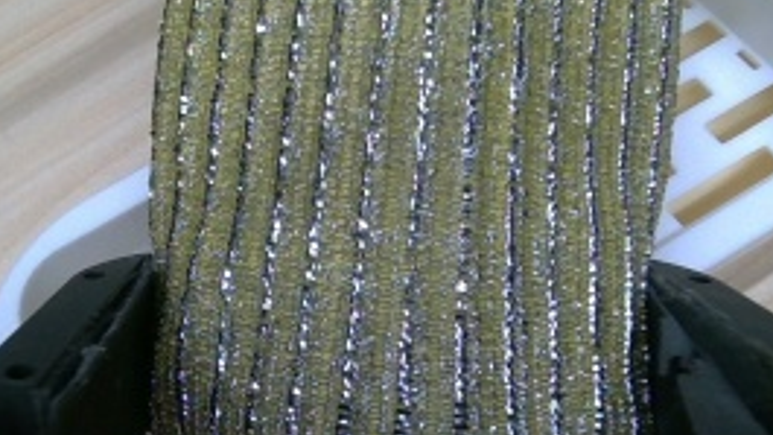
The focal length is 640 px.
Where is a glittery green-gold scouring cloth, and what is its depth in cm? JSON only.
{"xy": [412, 109], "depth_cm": 7.9}
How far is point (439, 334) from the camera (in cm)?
7.7
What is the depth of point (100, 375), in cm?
7.0
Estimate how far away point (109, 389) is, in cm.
7.3
